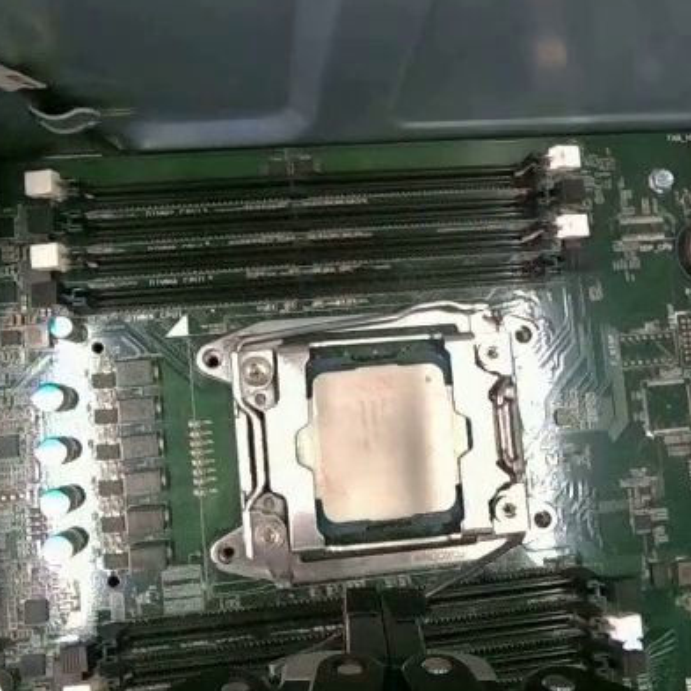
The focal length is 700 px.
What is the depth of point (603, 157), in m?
0.221
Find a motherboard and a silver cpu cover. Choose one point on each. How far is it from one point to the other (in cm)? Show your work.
Motherboard: pixel (132, 405), depth ≈ 19.3 cm
Silver cpu cover: pixel (382, 466), depth ≈ 19.7 cm
Offset across the image ≈ 7.1 cm
Depth offset = 19.7 − 19.3 = 0.4 cm
Total distance = √(offset across the image² + depth offset²) = √(7.1² + 0.4²) = 7.1 cm
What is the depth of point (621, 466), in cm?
21.3
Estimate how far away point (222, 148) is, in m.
0.208
